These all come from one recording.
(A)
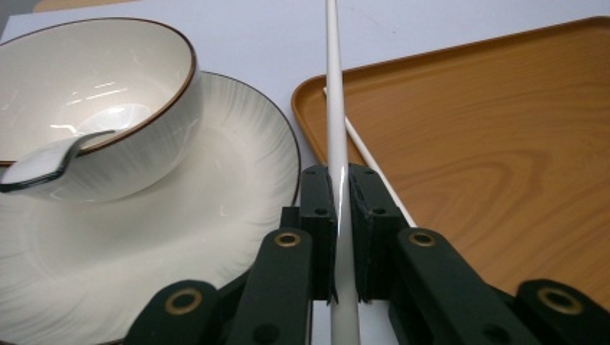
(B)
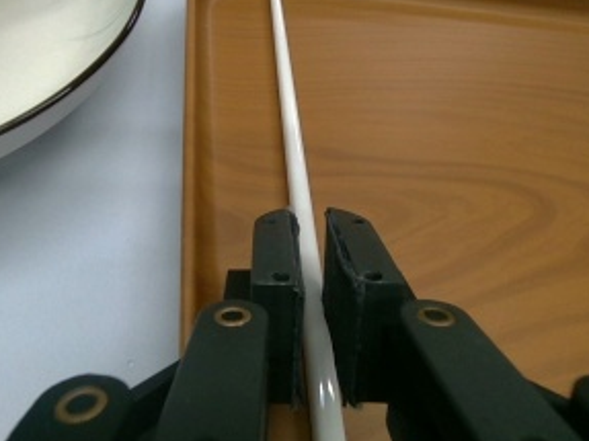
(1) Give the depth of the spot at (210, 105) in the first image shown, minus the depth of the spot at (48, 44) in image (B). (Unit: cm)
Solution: 8.3cm
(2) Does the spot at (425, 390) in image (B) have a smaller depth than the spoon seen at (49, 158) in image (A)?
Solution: yes
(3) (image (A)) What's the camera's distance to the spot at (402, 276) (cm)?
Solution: about 7.2cm
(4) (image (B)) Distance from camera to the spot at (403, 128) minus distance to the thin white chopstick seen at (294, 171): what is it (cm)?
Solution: about 2.6cm
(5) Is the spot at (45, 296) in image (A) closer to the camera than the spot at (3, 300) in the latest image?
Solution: no
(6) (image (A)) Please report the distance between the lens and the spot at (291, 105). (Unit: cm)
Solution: about 22.7cm
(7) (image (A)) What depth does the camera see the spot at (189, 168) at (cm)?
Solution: about 19.7cm
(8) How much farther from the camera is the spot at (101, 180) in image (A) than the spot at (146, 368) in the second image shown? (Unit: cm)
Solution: 3.2cm
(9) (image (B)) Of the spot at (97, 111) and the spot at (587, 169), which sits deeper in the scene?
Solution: the spot at (587, 169)
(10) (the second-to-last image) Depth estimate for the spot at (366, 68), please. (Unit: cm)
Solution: about 25.9cm
